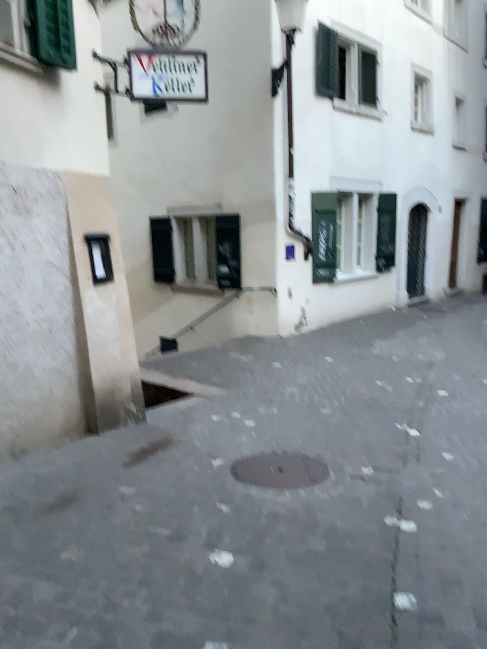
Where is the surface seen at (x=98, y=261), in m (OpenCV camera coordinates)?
(-1.28, -0.50, 4.81)

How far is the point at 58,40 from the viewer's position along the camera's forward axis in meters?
3.97

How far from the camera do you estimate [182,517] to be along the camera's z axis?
307 centimetres

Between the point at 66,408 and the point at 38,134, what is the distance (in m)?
2.13

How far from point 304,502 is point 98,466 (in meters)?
1.48

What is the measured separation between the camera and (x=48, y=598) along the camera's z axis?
2.23 m

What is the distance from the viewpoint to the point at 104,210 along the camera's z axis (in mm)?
4938

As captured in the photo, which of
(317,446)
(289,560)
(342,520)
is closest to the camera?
(289,560)

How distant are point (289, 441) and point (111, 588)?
2476 millimetres

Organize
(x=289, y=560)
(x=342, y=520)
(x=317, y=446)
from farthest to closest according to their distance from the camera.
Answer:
(x=317, y=446)
(x=342, y=520)
(x=289, y=560)

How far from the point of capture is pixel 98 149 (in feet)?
16.1

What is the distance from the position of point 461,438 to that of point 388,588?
255cm

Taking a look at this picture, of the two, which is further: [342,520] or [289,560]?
[342,520]

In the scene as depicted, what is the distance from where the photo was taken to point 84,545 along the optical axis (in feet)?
8.81

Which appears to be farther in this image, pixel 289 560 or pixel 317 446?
pixel 317 446

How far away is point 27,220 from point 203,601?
9.35 ft

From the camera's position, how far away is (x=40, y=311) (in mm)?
4043

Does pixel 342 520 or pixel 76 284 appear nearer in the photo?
pixel 342 520

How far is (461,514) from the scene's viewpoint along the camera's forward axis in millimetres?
3213

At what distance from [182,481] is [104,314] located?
1.87 m

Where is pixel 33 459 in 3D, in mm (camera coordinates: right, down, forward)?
(-1499, 1013, 3863)

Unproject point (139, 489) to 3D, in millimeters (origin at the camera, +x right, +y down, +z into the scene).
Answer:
(-657, 1097, 3443)

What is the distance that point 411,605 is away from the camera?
2.30 m
